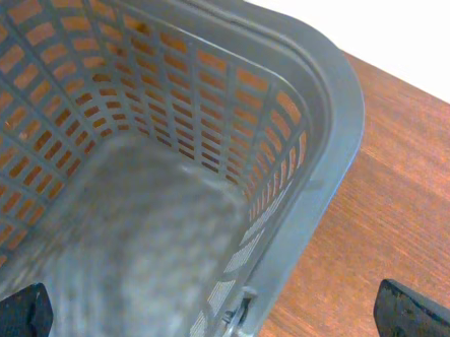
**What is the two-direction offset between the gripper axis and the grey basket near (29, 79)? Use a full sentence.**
Relative to where the gripper currently aims, the grey basket lies 19.0 centimetres to the left and 2.1 centimetres up.

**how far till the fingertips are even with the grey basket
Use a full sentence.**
The grey basket lies ahead of the gripper tips, along the gripper axis, by 27.5 centimetres.

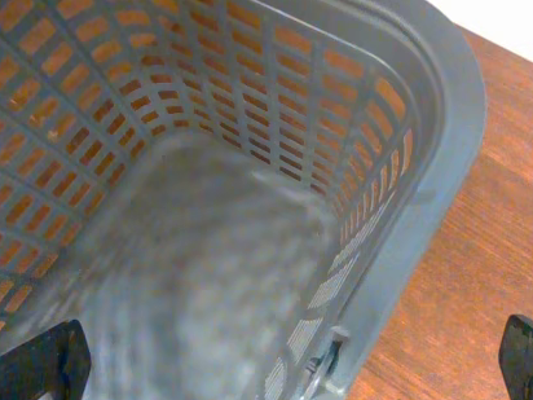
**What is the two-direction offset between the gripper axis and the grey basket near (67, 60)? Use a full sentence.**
Relative to where the gripper currently aims, the grey basket lies 18.7 centimetres to the left and 2.0 centimetres up.

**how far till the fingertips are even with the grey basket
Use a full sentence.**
The grey basket lies ahead of the gripper tips, along the gripper axis, by 27.9 centimetres.

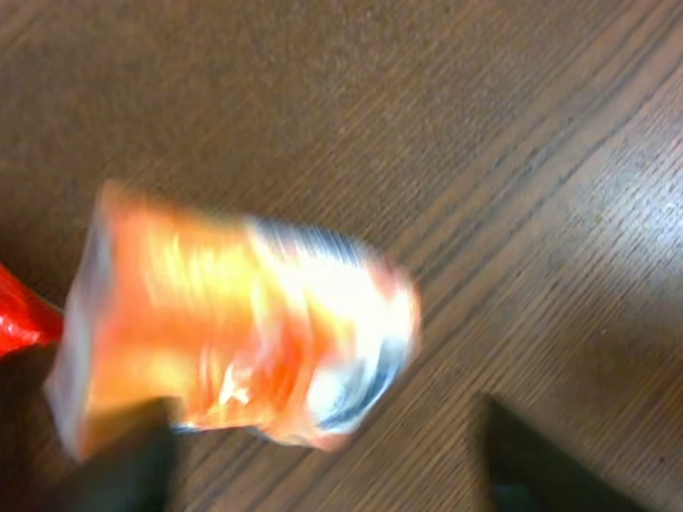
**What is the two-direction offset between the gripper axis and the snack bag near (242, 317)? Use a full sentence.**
Relative to where the gripper currently aims, the snack bag near (242, 317) lies 2.2 centimetres to the left and 0.6 centimetres up.

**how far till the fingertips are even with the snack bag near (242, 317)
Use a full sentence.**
The snack bag near (242, 317) lies ahead of the gripper tips, along the gripper axis, by 2.9 centimetres.

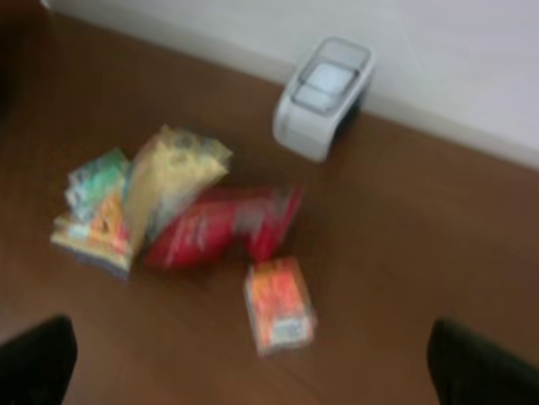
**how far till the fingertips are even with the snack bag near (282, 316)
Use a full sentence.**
The snack bag near (282, 316) lies ahead of the gripper tips, along the gripper axis, by 19.9 centimetres.

